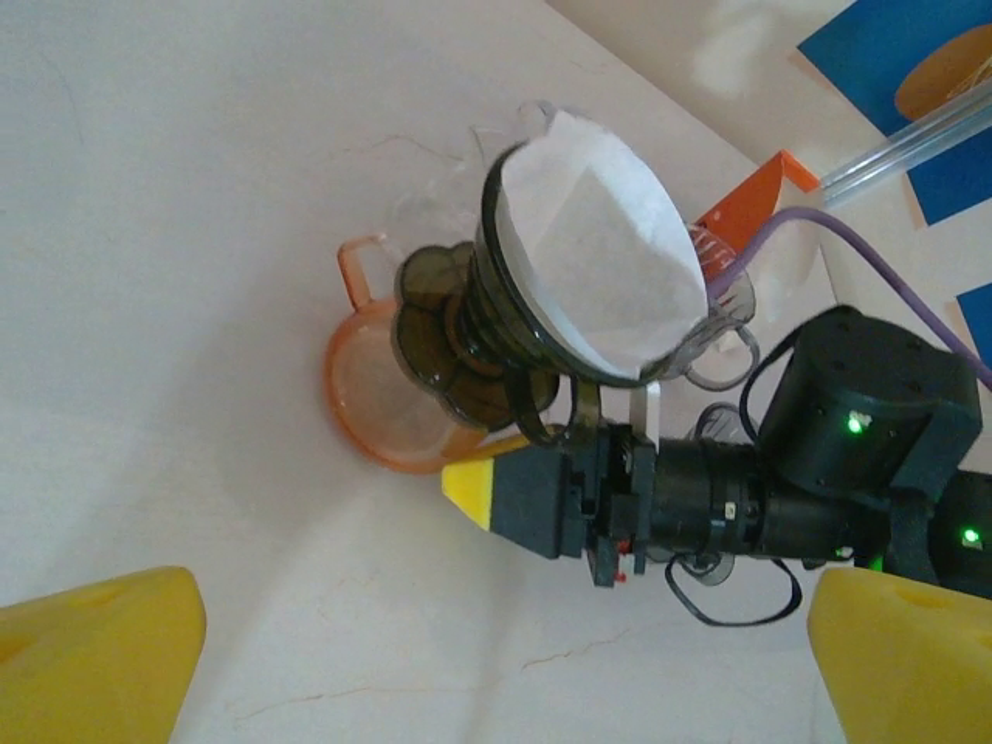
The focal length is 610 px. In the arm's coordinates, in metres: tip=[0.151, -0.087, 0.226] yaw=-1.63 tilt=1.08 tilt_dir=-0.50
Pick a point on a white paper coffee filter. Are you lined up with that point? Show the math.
White paper coffee filter: at (599, 250)
Where the gripper would land if lowered straight down: (177, 651)
Gap right in the image ≈ 0.072 m
Gap up in the image ≈ 0.123 m
Image right, in the arm's axes = (cos(yaw), sin(yaw)) = (cos(-1.63), sin(-1.63)) = (-0.059, -0.998)
Image up, in the arm's axes = (-sin(yaw), cos(yaw)) = (0.998, -0.059)
Move = gap right × image right + gap up × image up = 0.072 × (-0.059, -0.998) + 0.123 × (0.998, -0.059) = (0.119, -0.079) m
Goal = tip + move = (0.151, -0.087) + (0.119, -0.079) = (0.270, -0.166) m
Length of the move = √(0.119² + (-0.079)²) = 0.143 m
Lined up (within 0.02 m)? 0.143 ≥ 0.02, so no
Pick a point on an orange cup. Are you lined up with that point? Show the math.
Orange cup: at (372, 396)
Where the gripper would land if lowered straight down: (177, 651)
Gap right in the image ≈ 0.072 m
Gap up in the image ≈ 0.134 m
Image right, in the arm's axes = (cos(yaw), sin(yaw)) = (cos(-1.63), sin(-1.63)) = (-0.059, -0.998)
Image up, in the arm's axes = (-sin(yaw), cos(yaw)) = (0.998, -0.059)
Move = gap right × image right + gap up × image up = 0.072 × (-0.059, -0.998) + 0.134 × (0.998, -0.059) = (0.129, -0.080) m
Goal = tip + move = (0.151, -0.087) + (0.129, -0.080) = (0.280, -0.167) m
Length of the move = √(0.129² + (-0.080)²) = 0.152 m
Lined up (within 0.02 m)? 0.152 ≥ 0.02, so no
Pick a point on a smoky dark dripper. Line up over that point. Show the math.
Smoky dark dripper: at (489, 318)
Where the gripper would land if lowered straight down: (177, 651)
Gap right in the image ≈ 0.053 m
Gap up in the image ≈ 0.109 m
Image right, in the arm's axes = (cos(yaw), sin(yaw)) = (cos(-1.63), sin(-1.63)) = (-0.059, -0.998)
Image up, in the arm's axes = (-sin(yaw), cos(yaw)) = (0.998, -0.059)
Move = gap right × image right + gap up × image up = 0.053 × (-0.059, -0.998) + 0.109 × (0.998, -0.059) = (0.106, -0.059) m
Goal = tip + move = (0.151, -0.087) + (0.106, -0.059) = (0.257, -0.146) m
Length of the move = √(0.106² + (-0.059)²) = 0.121 m
Lined up to begin with (within 0.02 m)? 0.121 ≥ 0.02, so no
